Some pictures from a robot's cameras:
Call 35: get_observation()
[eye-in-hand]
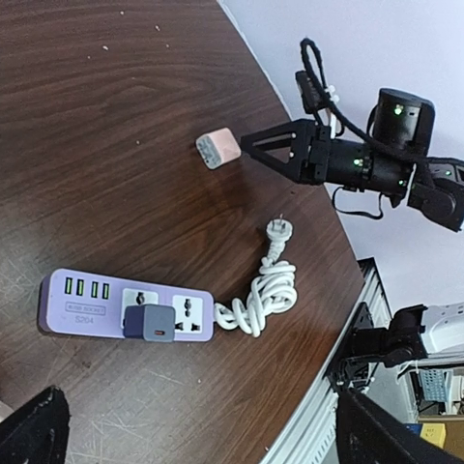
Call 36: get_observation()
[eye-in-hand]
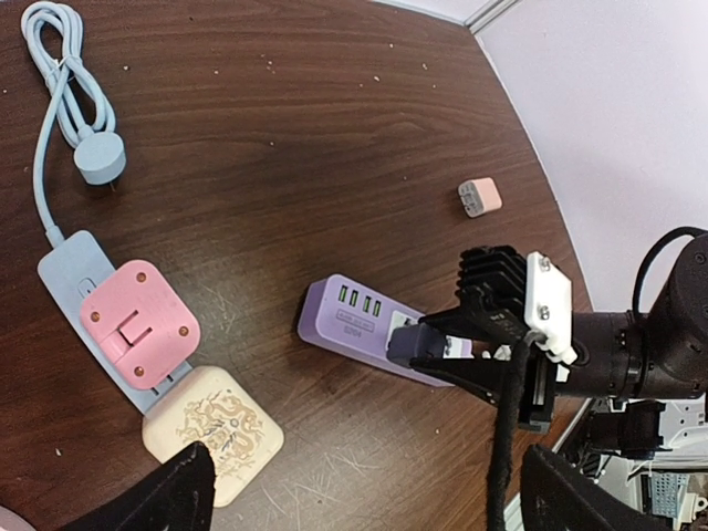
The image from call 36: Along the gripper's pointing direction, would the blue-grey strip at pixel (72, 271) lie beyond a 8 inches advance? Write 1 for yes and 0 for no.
0

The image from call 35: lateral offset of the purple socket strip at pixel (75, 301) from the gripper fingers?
4 inches to the left

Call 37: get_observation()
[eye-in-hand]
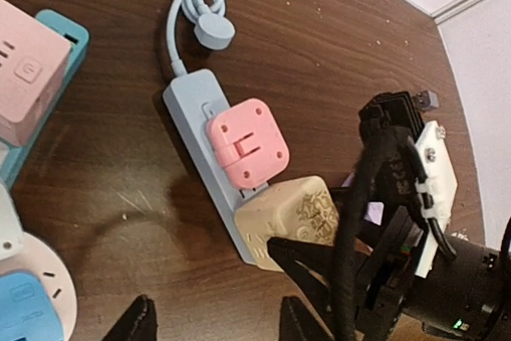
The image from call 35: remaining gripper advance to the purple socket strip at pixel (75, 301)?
approximately 5 inches

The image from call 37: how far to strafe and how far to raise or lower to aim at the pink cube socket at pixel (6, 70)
5 inches to the left, 2 inches up

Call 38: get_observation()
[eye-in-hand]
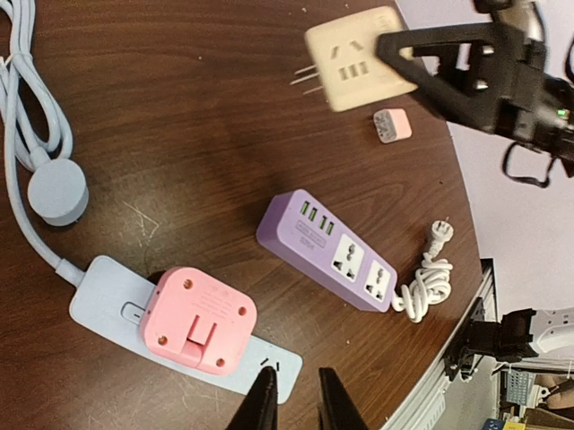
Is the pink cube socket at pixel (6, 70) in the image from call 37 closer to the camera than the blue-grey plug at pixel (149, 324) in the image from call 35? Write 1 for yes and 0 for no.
1

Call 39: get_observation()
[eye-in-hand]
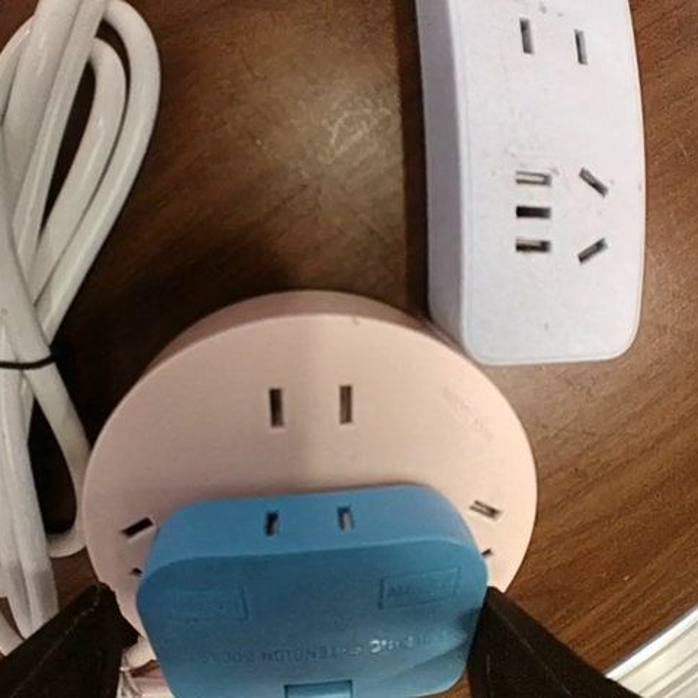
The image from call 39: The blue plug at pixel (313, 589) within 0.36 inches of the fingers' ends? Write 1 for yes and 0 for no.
0

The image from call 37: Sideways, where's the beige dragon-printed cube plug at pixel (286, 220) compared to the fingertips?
2 inches to the right

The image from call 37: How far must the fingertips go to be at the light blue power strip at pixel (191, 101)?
approximately 8 inches

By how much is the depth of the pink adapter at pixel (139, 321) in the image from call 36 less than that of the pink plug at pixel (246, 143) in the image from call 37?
3 inches

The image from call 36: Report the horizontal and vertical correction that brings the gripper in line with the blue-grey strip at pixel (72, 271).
7 inches to the left, 1 inch up

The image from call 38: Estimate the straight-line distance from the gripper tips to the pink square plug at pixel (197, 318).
approximately 4 inches

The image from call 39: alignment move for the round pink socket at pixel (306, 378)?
0 inches to the right, 2 inches up

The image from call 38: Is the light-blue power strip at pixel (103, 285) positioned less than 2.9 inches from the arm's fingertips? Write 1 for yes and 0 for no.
0

